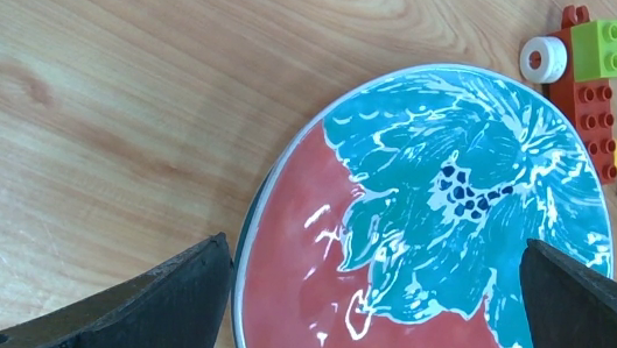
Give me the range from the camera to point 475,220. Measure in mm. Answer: ~260 mm.
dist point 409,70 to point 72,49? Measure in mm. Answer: ~140 mm.
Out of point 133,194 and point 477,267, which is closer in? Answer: Point 133,194.
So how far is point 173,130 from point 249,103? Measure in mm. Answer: ~36 mm.
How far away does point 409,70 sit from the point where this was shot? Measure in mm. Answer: ~230 mm.
